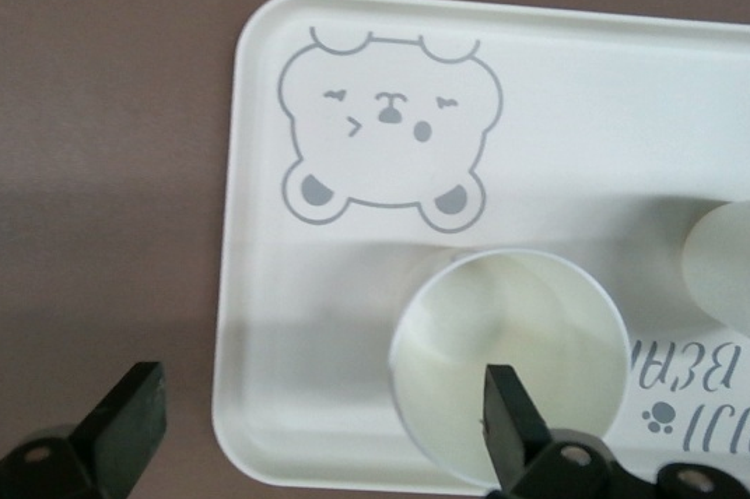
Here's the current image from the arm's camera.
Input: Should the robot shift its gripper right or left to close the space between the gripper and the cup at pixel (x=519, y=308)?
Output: Right.
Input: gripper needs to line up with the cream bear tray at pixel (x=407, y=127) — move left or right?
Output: Right.
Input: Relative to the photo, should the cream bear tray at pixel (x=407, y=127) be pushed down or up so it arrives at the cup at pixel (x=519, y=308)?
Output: Down.
